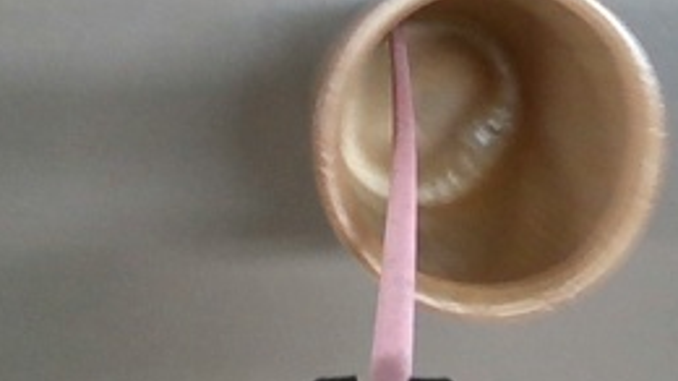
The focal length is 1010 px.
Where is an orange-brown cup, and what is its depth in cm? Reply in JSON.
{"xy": [577, 183], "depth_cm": 26.4}
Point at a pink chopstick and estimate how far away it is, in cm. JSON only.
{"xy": [389, 272], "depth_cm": 19.3}
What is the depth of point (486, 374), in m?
0.357
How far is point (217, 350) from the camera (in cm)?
34.3
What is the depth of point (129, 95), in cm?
33.6
